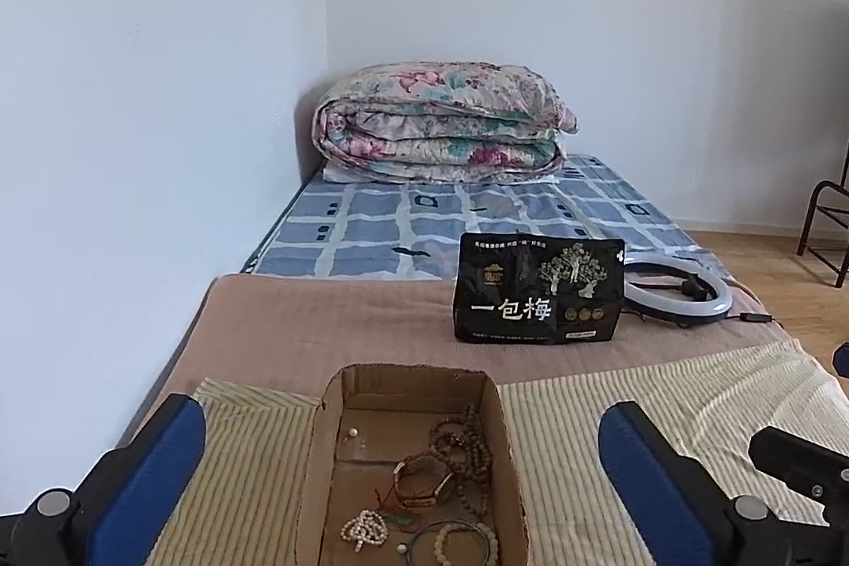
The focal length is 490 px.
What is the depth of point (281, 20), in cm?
106.5
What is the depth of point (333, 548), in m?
0.367
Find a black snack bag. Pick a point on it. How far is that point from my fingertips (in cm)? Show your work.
Where the fingertips would meet: at (396, 392), depth ≈ 13.1 cm
Black snack bag: at (537, 299), depth ≈ 63.9 cm
Forward = object depth − fingertip depth = 63.9 − 13.1 = 50.8 cm
Right of the fingertips ≈ 19.0 cm
Down from the fingertips ≈ 1.2 cm
Total distance = √(forward² + right² + down²) = √(50.8² + 19.0² + 1.2²) = 54.3 cm
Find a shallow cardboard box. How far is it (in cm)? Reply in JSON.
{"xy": [316, 462], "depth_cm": 40.9}
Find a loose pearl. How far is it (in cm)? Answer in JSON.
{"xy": [353, 433], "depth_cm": 48.9}
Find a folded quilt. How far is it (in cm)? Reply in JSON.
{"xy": [443, 122], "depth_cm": 130.0}
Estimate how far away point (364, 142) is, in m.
1.307
